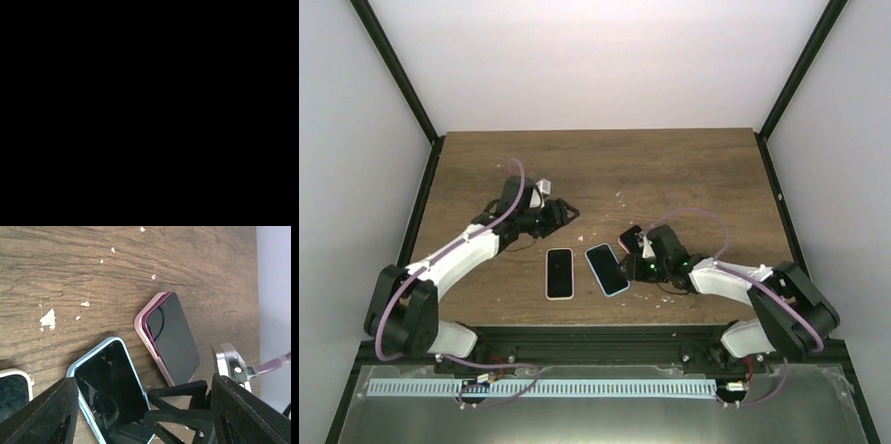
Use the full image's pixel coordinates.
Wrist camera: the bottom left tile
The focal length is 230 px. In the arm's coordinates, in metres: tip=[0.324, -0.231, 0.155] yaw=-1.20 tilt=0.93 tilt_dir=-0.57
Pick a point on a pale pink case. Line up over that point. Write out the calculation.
Pale pink case: at (139, 318)
Going straight down, the gripper lands at: (21, 354)
Error right in the picture: about 0.135 m
Error up in the picture: about 0.031 m
Picture right, in the arm's axes = (cos(yaw), sin(yaw)) = (cos(-1.20), sin(-1.20)) = (0.362, -0.932)
Picture up, in the arm's axes = (-sin(yaw), cos(yaw)) = (0.932, 0.362)
Move = error right * picture right + error up * picture up = 0.135 * (0.362, -0.932) + 0.031 * (0.932, 0.362) = (0.078, -0.115) m
New position = tip + move = (0.324, -0.231) + (0.078, -0.115) = (0.402, -0.346) m
Distance to move = sqrt(0.078^2 + (-0.115)^2) = 0.139 m
Lined up before moving (within 0.02 m)? 0.139 >= 0.02, so no
